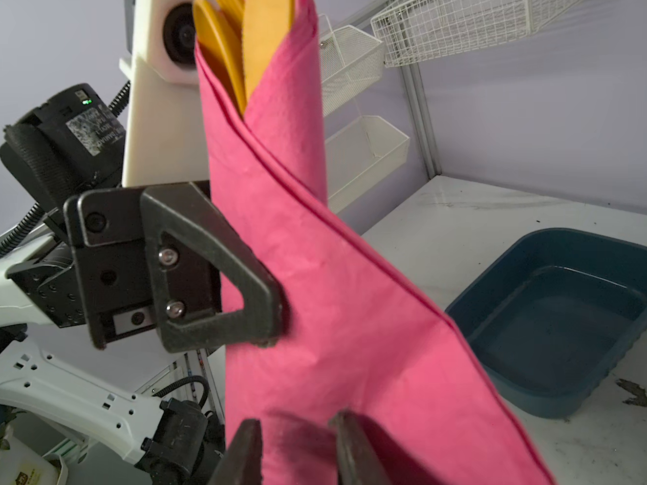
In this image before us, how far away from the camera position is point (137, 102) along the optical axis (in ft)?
0.422

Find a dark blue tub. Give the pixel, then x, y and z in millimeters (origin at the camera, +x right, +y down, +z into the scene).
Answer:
(556, 316), at (311, 93, 475)

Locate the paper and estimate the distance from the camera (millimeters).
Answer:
(329, 342), 87 millimeters

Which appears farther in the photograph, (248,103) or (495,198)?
(495,198)

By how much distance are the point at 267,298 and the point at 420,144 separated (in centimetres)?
87.3

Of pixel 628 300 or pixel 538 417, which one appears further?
pixel 628 300

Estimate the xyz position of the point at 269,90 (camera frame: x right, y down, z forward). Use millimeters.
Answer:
(-14, -36, 82)

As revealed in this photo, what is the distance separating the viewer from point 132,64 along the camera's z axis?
124mm

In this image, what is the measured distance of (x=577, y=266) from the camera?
506 millimetres

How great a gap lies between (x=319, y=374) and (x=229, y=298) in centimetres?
4.8

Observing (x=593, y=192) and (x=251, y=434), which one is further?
(x=593, y=192)

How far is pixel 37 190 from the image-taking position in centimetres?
18.8

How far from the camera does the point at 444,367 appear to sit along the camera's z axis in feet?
0.269

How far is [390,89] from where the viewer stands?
0.800 metres

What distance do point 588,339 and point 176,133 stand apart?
20.27 inches

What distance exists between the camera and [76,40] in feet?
1.597

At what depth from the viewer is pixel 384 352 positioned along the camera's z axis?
0.283 feet

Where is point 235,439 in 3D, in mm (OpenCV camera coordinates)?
(-22, 46, 80)

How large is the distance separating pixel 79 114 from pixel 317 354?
0.615ft
